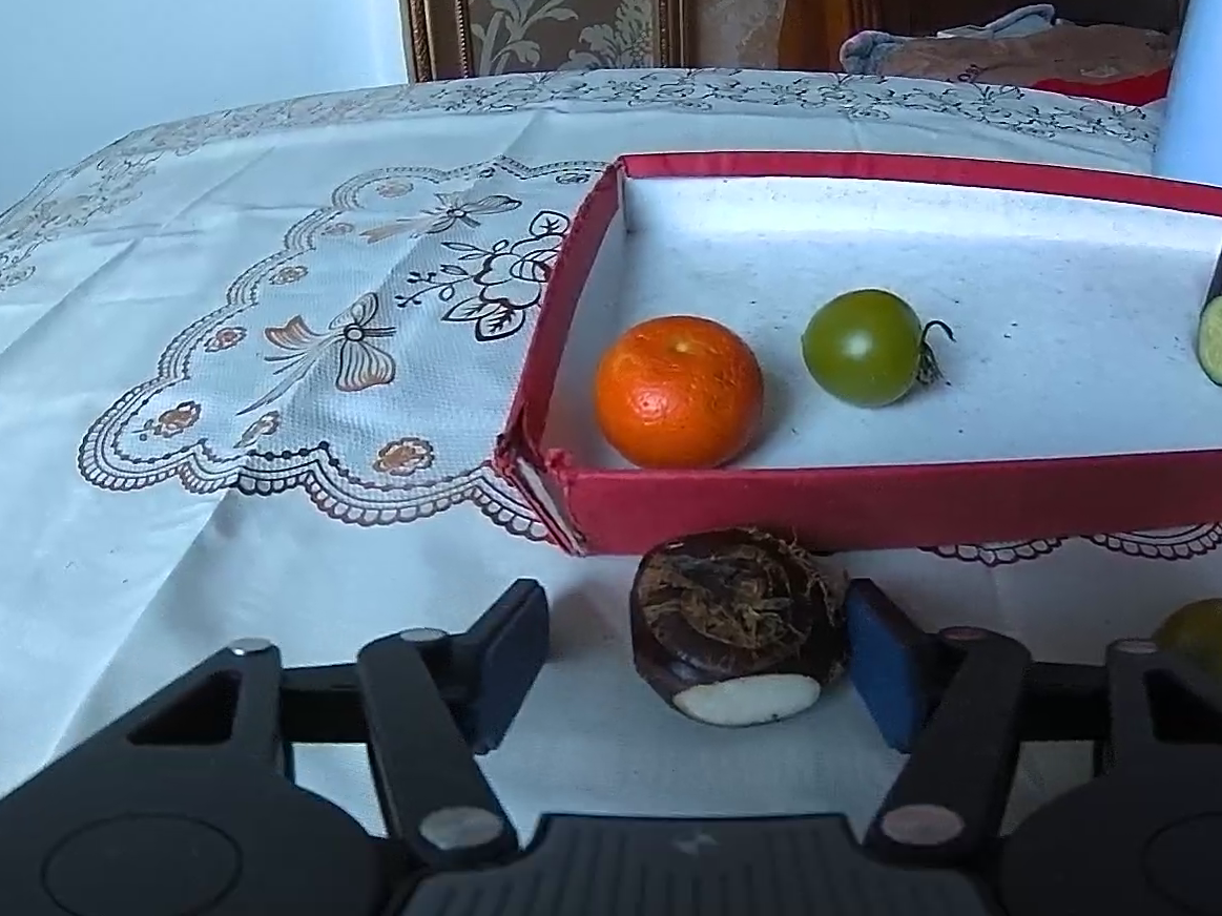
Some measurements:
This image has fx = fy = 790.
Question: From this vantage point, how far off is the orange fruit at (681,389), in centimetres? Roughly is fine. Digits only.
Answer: 19

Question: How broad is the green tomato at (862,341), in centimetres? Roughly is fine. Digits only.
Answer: 4

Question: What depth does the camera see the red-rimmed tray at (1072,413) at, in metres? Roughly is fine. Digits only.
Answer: 0.23

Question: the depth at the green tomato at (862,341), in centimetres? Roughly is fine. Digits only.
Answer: 22

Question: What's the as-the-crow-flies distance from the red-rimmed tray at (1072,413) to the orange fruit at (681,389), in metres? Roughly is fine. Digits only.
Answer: 0.13

